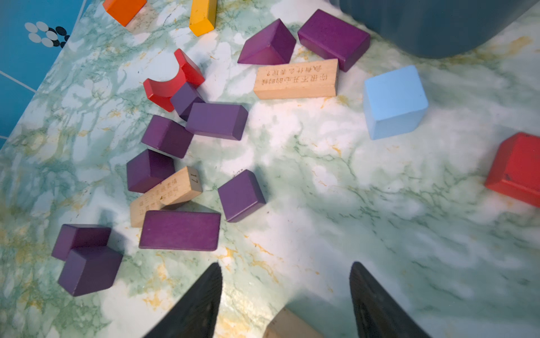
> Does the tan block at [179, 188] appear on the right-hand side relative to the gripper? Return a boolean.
False
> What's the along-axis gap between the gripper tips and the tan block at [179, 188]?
In the pointing direction, the distance still to close between the jaws and the tan block at [179, 188] is 0.083 meters.
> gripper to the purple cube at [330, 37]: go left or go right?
Relative to the gripper, the purple cube at [330, 37] is on the right.
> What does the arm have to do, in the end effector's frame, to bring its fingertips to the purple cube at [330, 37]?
Using the gripper's own axes, the move from the fingertips to the purple cube at [330, 37] is 0.042 meters to the right, 0.108 meters up and 0.130 meters forward.
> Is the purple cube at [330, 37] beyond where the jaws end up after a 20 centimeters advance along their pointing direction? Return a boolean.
False
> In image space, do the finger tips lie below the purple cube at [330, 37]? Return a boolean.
True.
